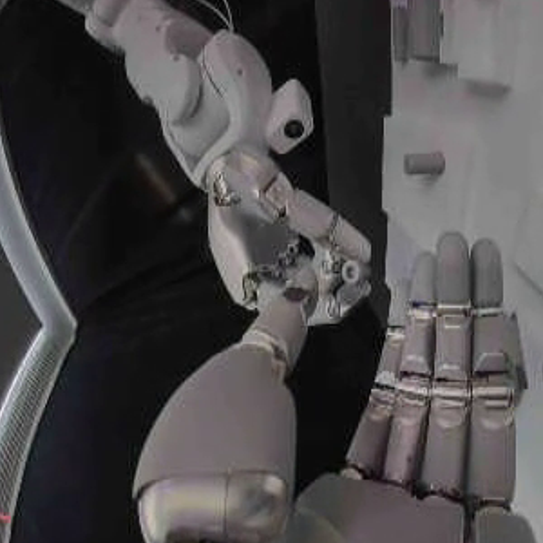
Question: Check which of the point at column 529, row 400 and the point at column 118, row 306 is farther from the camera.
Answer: The point at column 118, row 306

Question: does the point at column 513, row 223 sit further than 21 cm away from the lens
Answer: No

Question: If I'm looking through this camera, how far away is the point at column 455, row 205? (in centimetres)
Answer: ~17 cm

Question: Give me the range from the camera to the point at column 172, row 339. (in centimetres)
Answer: ~116 cm

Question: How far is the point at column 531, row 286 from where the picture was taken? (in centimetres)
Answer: ~10 cm

